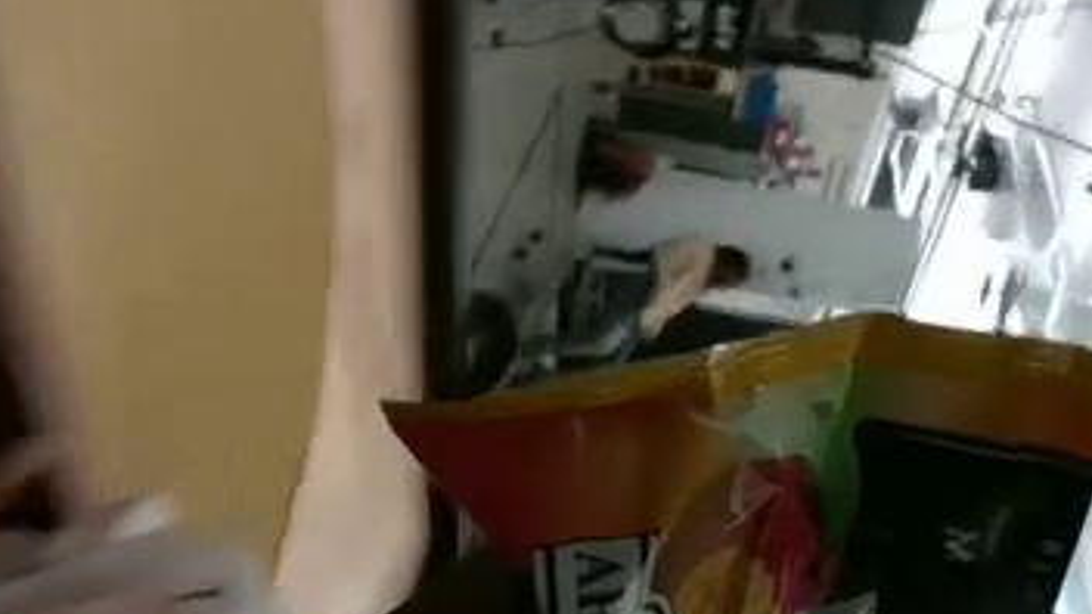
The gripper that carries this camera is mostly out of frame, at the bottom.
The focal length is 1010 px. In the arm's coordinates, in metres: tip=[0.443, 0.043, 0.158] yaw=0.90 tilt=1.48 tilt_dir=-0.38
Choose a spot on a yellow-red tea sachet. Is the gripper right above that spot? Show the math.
Yellow-red tea sachet: pixel (721, 572)
Going straight down, the gripper lands at: (721, 585)
Error right in the picture ≈ 0.003 m
Error up in the picture ≈ 0.010 m
Picture right, in the arm's axes = (cos(yaw), sin(yaw)) = (cos(0.90), sin(0.90)) = (0.622, 0.783)
Picture up, in the arm's axes = (-sin(yaw), cos(yaw)) = (-0.783, 0.622)
Move = error right * picture right + error up * picture up = 0.003 * (0.622, 0.783) + 0.010 * (-0.783, 0.622) = (-0.006, 0.009) m
New position = tip + move = (0.443, 0.043) + (-0.006, 0.009) = (0.437, 0.052) m
Length of the move = sqrt((-0.006)^2 + 0.009^2) = 0.011 m
Lined up (within 0.02 m)? 0.011 < 0.02, so yes
